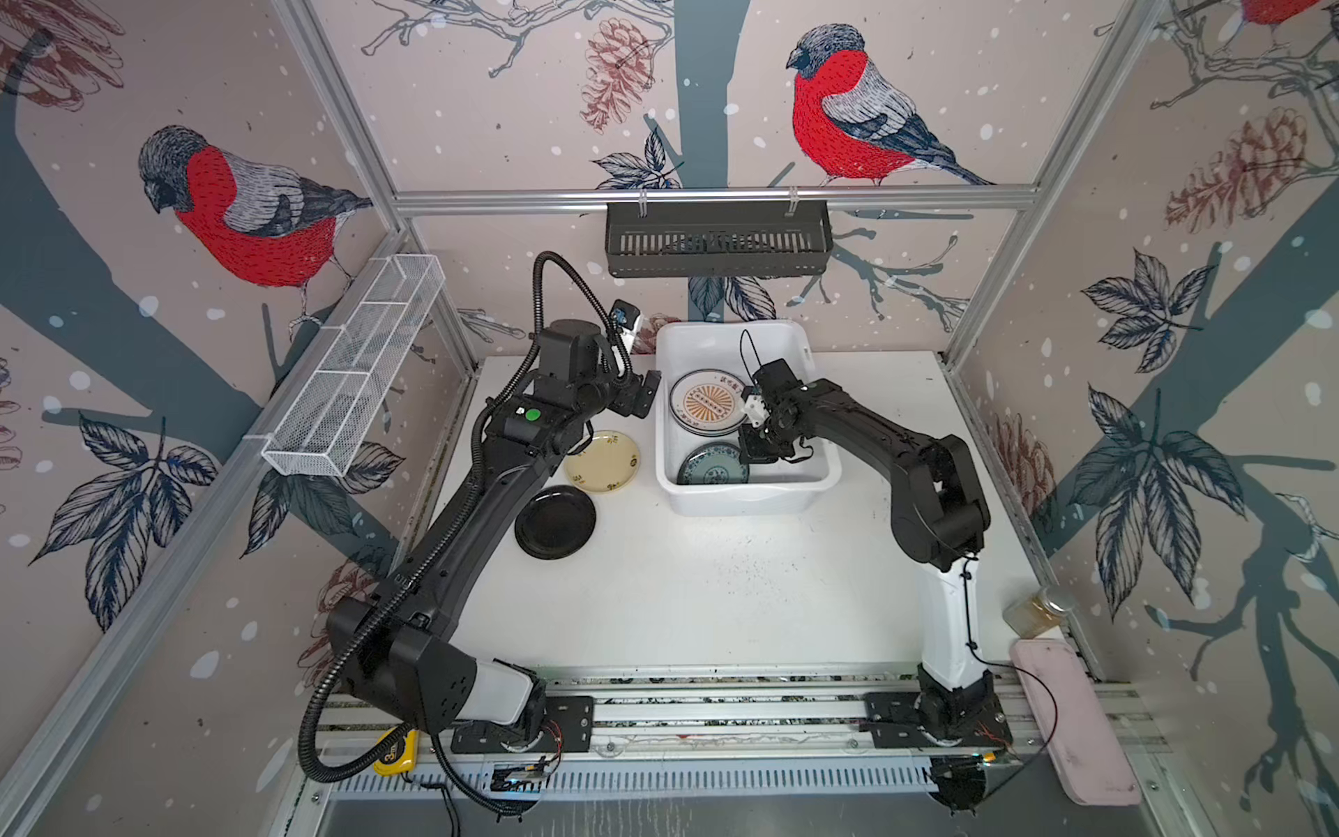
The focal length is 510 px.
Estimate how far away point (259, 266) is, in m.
0.689
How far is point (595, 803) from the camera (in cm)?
69.0
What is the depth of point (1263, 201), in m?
0.567
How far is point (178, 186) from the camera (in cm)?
57.9
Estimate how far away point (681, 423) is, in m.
1.073
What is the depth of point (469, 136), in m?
0.890
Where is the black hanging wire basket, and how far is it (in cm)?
(673, 239), 108.0 cm
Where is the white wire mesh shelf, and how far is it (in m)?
(313, 437), 0.706 m
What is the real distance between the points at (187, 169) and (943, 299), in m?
1.296
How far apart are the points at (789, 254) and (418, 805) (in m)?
1.037
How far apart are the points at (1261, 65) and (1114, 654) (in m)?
0.826
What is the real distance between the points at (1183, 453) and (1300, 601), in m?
0.192
